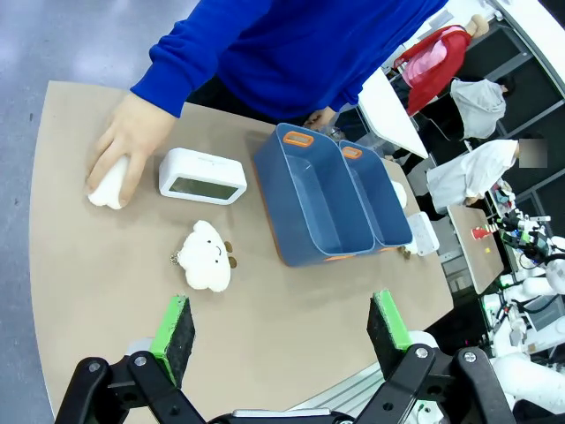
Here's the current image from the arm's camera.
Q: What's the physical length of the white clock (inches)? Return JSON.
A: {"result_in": 5.6}
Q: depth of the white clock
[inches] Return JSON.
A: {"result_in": 18.0}
